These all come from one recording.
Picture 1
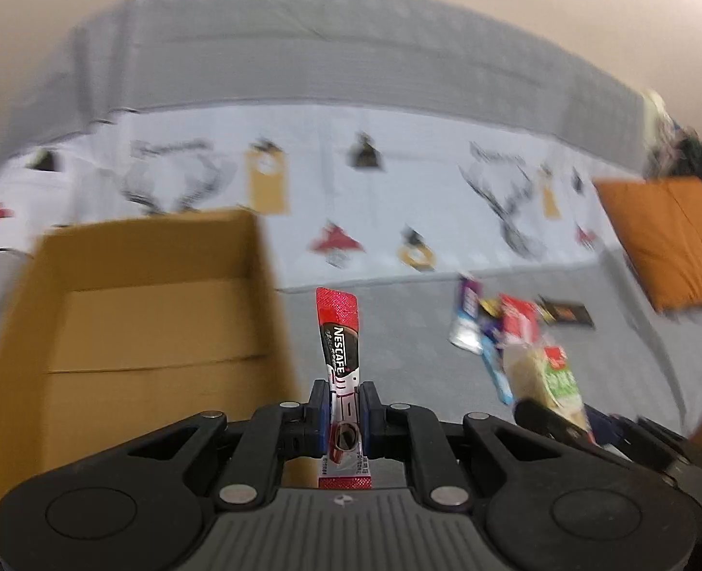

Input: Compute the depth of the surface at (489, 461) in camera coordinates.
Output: The camera depth at the surface at (489, 461) is 7.2 centimetres.
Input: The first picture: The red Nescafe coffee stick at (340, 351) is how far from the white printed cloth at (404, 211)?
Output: The vector from the white printed cloth at (404, 211) to the red Nescafe coffee stick at (340, 351) has a length of 47.3 centimetres.
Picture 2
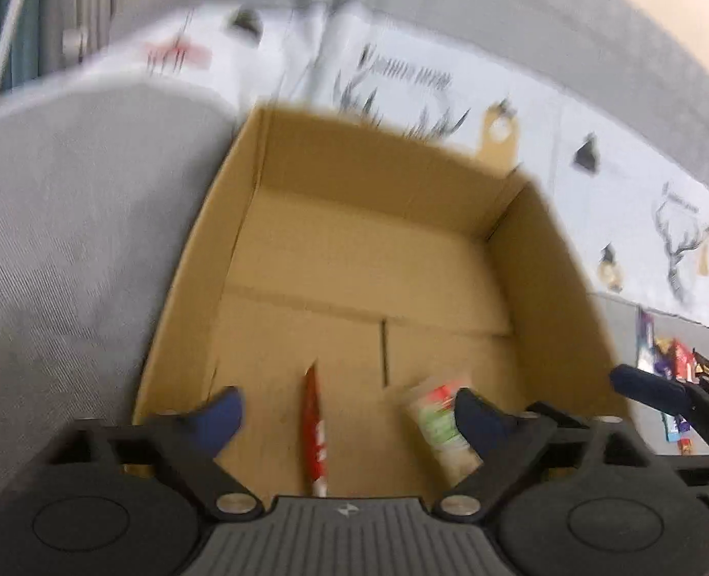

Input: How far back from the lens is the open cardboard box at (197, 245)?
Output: The distance between the lens and the open cardboard box at (197, 245) is 19.6 centimetres.
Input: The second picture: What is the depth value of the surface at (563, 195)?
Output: The distance between the camera and the surface at (563, 195) comes out to 50.4 centimetres.
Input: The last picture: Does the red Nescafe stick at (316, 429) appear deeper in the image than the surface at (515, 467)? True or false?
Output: True.
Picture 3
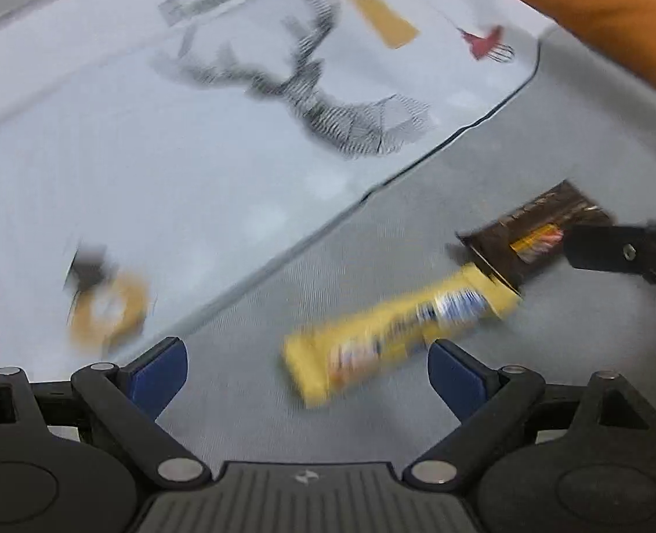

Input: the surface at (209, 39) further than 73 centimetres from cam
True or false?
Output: False.
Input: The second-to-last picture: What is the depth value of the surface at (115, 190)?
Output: The camera sees the surface at (115, 190) at a depth of 16.9 centimetres.
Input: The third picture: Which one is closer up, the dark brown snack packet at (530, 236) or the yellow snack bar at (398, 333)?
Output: Out of the dark brown snack packet at (530, 236) and the yellow snack bar at (398, 333), closest to the camera is the yellow snack bar.
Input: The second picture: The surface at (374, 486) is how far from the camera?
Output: The distance between the lens and the surface at (374, 486) is 23.5 centimetres.
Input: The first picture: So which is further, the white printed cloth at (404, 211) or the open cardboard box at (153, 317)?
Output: Ranking the white printed cloth at (404, 211) and the open cardboard box at (153, 317) by depth, the farther comes out as the white printed cloth.
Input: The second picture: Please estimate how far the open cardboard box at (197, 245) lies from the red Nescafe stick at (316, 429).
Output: Between the open cardboard box at (197, 245) and the red Nescafe stick at (316, 429), the distance is 13.6 centimetres.
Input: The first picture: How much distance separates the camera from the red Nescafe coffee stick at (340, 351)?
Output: The estimated depth of the red Nescafe coffee stick at (340, 351) from the camera is 16.0 centimetres.
